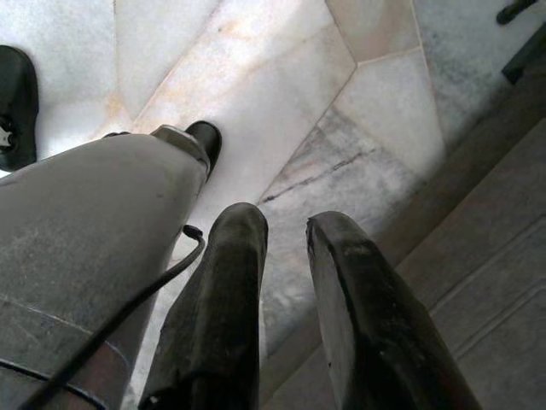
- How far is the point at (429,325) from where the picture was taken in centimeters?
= 6.1
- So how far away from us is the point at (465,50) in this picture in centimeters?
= 61.5
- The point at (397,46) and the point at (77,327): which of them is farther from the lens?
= point at (397,46)
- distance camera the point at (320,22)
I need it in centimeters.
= 58.3
